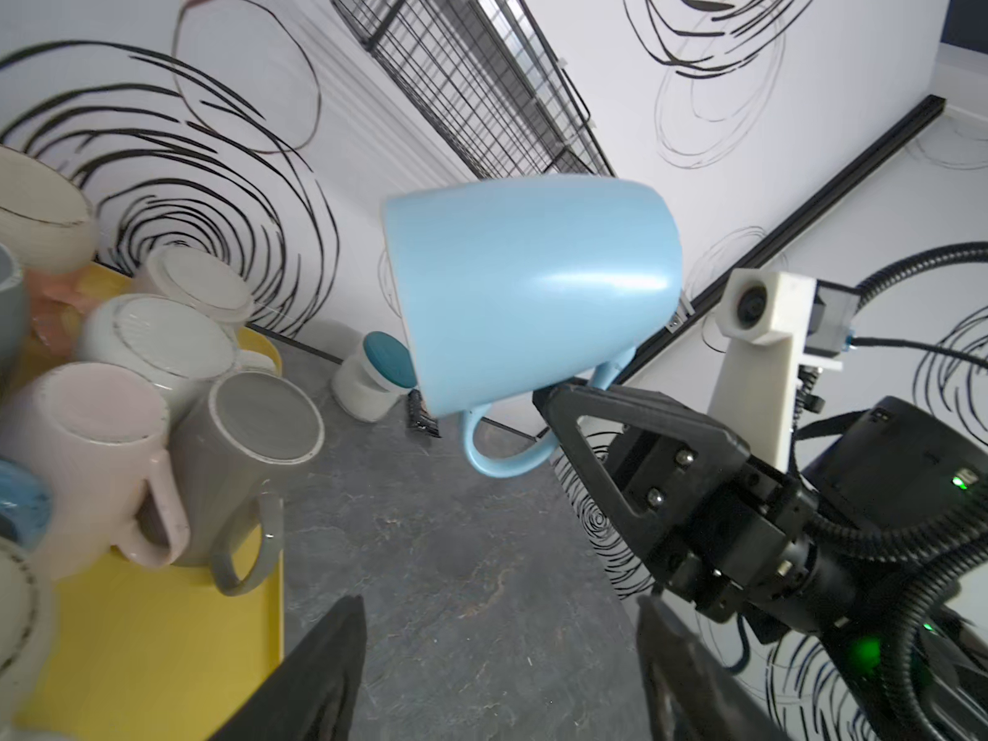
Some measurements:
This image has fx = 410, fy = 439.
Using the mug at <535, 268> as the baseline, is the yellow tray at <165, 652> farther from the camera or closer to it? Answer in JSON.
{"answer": "farther"}
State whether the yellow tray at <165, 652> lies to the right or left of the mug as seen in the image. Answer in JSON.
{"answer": "left"}
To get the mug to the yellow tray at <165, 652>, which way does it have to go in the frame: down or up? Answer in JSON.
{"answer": "down"}
